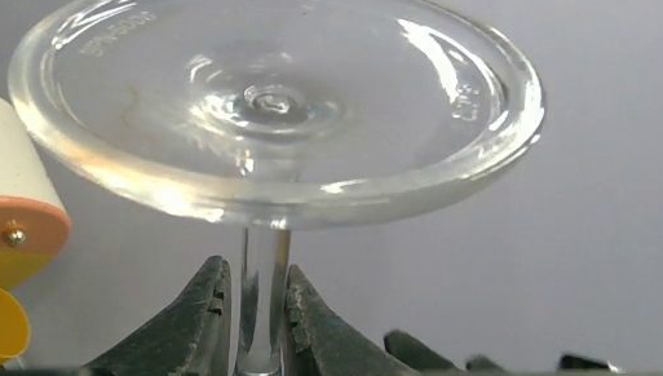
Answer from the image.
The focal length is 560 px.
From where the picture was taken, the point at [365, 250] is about 71cm away.
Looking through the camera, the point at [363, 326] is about 70cm away.
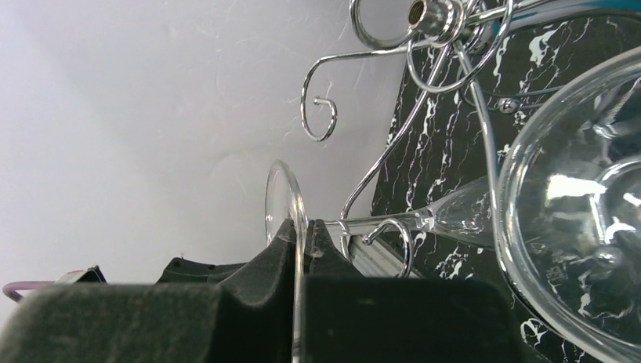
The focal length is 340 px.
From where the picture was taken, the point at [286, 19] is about 56cm away.
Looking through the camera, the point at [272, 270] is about 9cm away.
